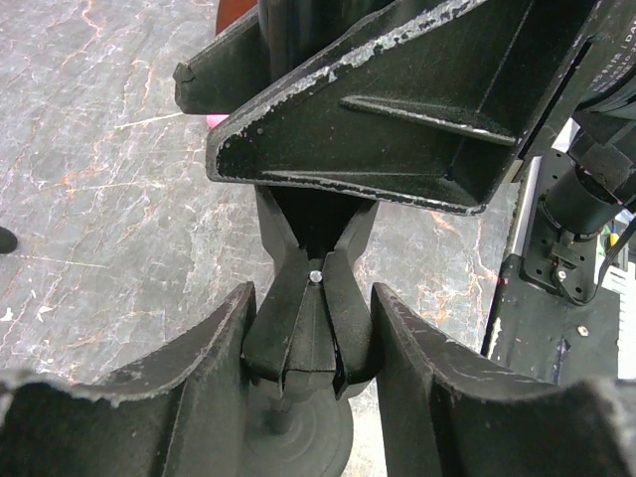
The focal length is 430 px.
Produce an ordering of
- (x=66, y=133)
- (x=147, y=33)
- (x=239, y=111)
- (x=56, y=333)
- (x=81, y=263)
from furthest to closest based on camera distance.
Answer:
(x=147, y=33) → (x=66, y=133) → (x=81, y=263) → (x=56, y=333) → (x=239, y=111)

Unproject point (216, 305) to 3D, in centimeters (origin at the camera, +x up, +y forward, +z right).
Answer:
(-5.5, 35.1, -8.3)

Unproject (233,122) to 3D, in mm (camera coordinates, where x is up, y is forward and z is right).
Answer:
(27, 99, -20)

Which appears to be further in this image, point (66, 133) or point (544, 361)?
point (66, 133)

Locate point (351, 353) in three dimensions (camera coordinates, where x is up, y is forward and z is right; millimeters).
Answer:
(-30, 113, 9)

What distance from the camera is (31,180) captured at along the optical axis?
389 millimetres

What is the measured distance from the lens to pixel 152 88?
0.476 m

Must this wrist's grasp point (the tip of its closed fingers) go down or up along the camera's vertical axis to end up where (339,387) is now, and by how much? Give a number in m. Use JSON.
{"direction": "down", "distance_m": 0.020}

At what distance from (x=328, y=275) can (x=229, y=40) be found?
0.075 metres

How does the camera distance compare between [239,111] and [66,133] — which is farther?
[66,133]

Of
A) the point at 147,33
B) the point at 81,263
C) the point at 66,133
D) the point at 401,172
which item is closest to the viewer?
the point at 401,172

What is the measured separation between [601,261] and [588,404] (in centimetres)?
47.4

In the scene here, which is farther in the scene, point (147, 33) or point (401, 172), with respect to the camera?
point (147, 33)

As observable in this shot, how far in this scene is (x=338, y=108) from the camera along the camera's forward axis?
10.4 cm

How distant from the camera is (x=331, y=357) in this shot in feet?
0.375

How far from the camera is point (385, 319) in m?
0.119

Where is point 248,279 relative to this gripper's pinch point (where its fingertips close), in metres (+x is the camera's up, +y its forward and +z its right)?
(-0.016, 0.213, -0.057)

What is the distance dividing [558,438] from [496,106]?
0.097 m

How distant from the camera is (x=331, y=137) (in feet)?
0.356

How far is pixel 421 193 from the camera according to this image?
12.3 cm

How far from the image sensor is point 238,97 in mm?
134

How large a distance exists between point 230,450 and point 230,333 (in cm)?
2.9

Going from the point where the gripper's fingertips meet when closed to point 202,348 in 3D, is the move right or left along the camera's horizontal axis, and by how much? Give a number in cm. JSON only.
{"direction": "left", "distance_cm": 2.3}

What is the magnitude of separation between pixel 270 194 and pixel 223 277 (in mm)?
235

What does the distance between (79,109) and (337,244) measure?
415 mm

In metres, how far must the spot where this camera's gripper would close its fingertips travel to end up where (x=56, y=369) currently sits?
0.257

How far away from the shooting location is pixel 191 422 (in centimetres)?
7.5
